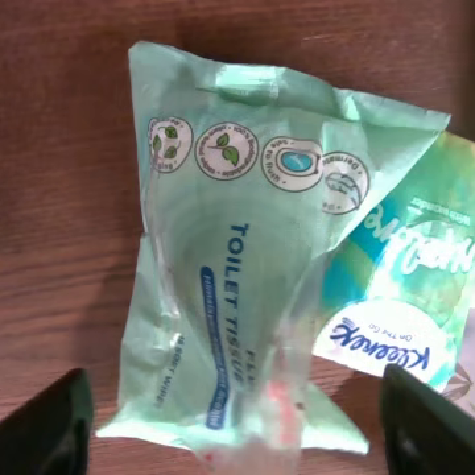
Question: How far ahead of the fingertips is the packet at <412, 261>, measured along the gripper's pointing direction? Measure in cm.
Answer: around 2.9 cm

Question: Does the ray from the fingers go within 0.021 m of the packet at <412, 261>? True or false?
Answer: false

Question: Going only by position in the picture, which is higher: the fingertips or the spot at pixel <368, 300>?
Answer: the spot at pixel <368, 300>

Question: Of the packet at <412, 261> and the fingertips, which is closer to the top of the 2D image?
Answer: the packet at <412, 261>

